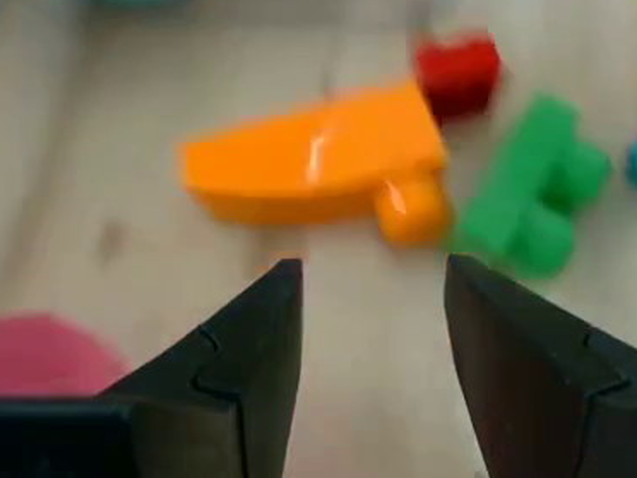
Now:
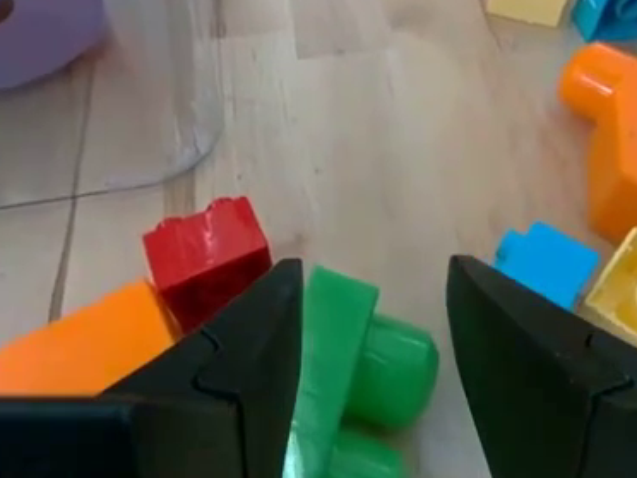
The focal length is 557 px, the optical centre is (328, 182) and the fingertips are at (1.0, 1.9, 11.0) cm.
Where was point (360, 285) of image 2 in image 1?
[563, 110]
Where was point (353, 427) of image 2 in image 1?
[542, 203]
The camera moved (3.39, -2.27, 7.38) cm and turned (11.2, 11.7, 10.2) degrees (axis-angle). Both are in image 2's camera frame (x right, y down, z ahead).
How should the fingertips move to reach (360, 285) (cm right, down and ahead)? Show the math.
Match in image 1: (563, 110)
Lens distortion: small
With the camera's turn undone = (563, 110) rotated by (-11.2, -11.7, -10.2) degrees = (431, 192)
Disparity in y = 192 - 285 = -93 px
Pixels from centre = 192 - 182 = 10 px
Depth = (focal length * move down - pixels from centre * move ahead) / disparity = (557 * (-2.27) - 10 * 7.38) / (-93) = (-1264.39 - 73.8) / (-93) = -1338.19 / (-93) = 14.4 cm
Right of the camera = (x - centre x) * depth / focal length = (360 - 328) * 14.4 / 557 = 0.8 cm
Down from the camera = (y - centre y) * depth / focal length = (285 - 182) * 14.4 / 557 = 2.7 cm
Offset = (right, down, depth) - fingertips = (0.8, 2.7, 14.4) - (1.0, 1.9, 11.0) = (-0.2, 0.8, 3.4) cm
Between the fingers? no
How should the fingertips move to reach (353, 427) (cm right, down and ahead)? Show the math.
Match in image 1: (542, 203)
Lens distortion: small
With the camera's turn undone = (542, 203) rotated by (-11.2, -11.7, -10.2) degrees = (432, 282)
Disparity in y = 282 - 427 = -145 px
Pixels from centre = 282 - 182 = 100 px
Depth = (focal length * move down - pixels from centre * move ahead) / disparity = (557 * (-2.27) - 100 * 7.38) / (-145) = (-1264.39 - 738) / (-145) = -2002.39 / (-145) = 13.8 cm
Right of the camera = (x - centre x) * depth / focal length = (353 - 328) * 13.8 / 557 = 0.6 cm
Down from the camera = (y - centre y) * depth / focal length = (427 - 182) * 13.8 / 557 = 6.1 cm
Offset = (right, down, depth) - fingertips = (0.6, 6.1, 13.8) - (1.0, 1.9, 11.0) = (-0.4, 4.2, 2.8) cm
Between the fingers? no
